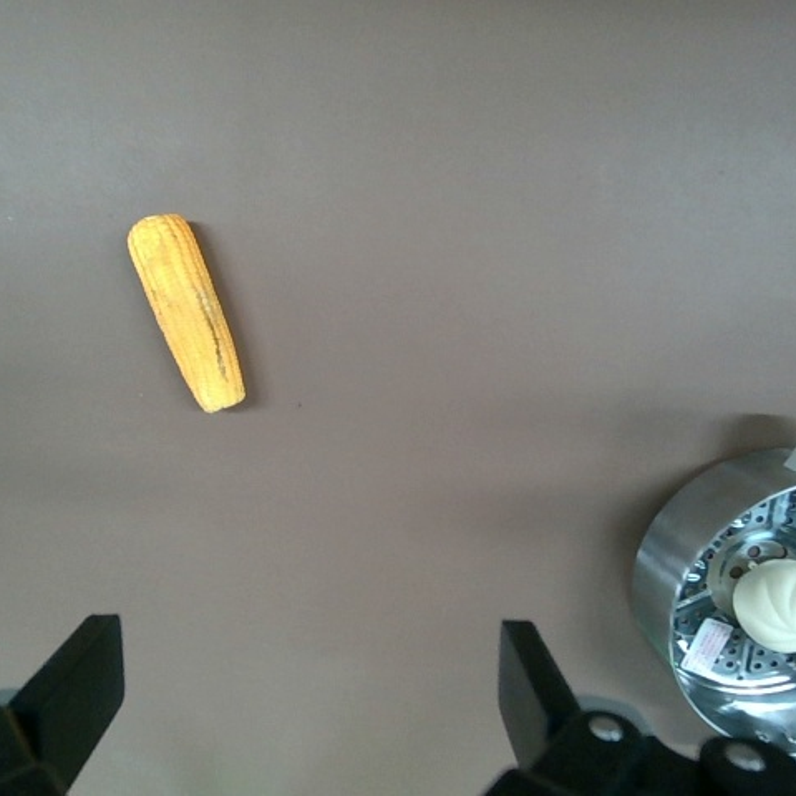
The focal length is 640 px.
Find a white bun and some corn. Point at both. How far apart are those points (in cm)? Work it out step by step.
White bun: pixel (781, 602), depth ≈ 51.3 cm
Corn: pixel (186, 312), depth ≈ 47.5 cm
Offset across the image ≈ 52.1 cm
Depth offset = 51.3 - 47.5 = 3.8 cm
Distance = sqrt(offset across the image^2 + depth offset^2) = sqrt(52.1^2 + 3.8^2) = 52.2 cm
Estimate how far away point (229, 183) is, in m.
0.496
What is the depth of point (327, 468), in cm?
54.8
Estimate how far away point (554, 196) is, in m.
0.492
